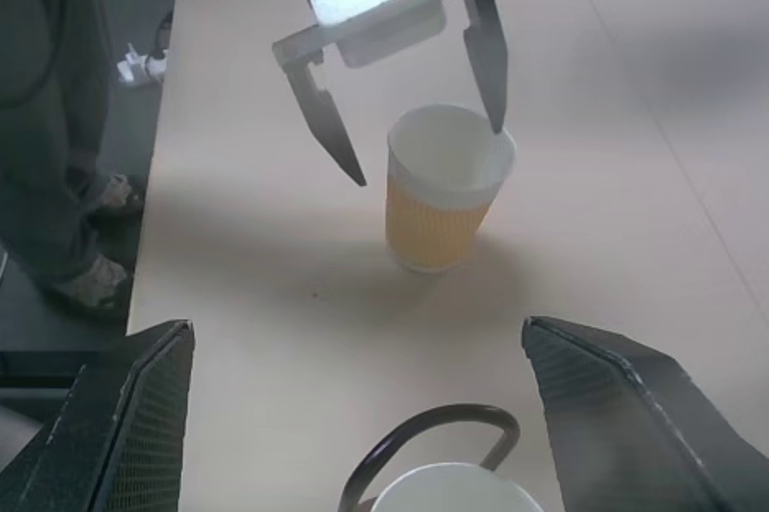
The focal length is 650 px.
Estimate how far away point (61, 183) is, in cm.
105.1
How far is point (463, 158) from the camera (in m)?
0.381
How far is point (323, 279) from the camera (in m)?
0.405
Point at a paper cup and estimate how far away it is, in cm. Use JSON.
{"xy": [447, 160], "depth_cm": 38.3}
